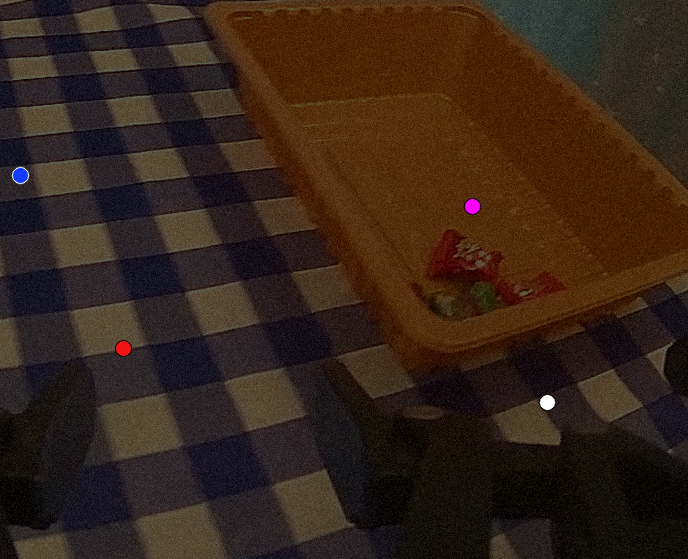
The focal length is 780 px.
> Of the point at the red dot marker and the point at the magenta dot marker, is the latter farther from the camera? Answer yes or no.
Yes.
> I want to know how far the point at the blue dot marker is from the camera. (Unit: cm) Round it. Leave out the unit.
39
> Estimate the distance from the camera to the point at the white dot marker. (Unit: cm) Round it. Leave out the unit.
37
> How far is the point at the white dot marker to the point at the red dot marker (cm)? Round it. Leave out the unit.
20
